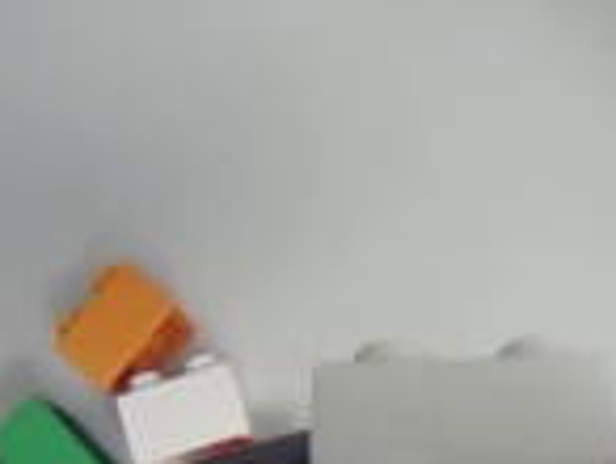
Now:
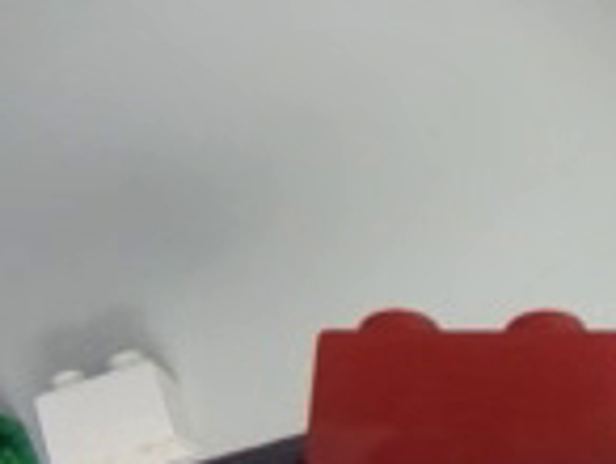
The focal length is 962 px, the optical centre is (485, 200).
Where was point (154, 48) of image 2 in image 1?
[185, 68]
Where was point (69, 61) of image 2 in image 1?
[104, 80]
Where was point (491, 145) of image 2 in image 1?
[506, 157]
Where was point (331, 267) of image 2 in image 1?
[360, 272]
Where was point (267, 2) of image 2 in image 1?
[292, 24]
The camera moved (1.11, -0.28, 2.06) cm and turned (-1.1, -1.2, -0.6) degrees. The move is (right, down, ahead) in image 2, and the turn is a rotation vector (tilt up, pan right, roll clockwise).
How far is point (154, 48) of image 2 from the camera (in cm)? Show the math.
Same point in image 1: (185, 68)
Lens distortion: too large to triangulate
Depth by eye ~ 27.9 cm
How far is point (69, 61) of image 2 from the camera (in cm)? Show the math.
Same point in image 1: (104, 80)
Lens distortion: too large to triangulate
Depth by eye ~ 27.5 cm
